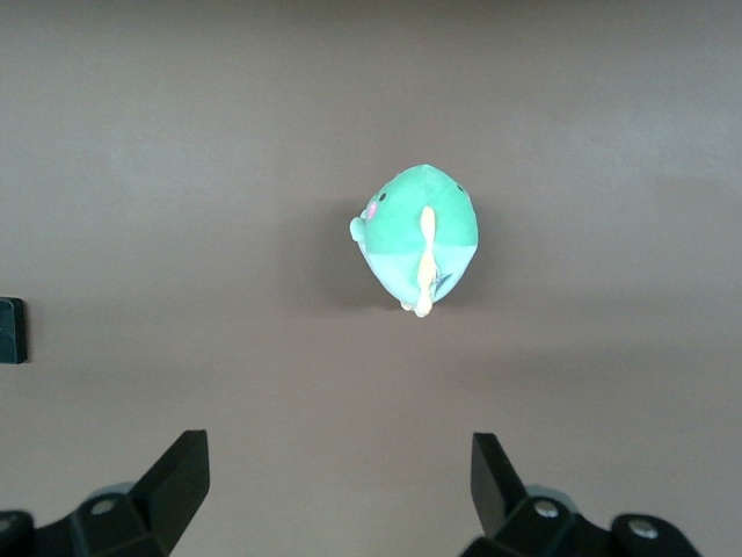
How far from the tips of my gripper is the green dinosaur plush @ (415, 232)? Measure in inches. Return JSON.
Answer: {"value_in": 9.4}
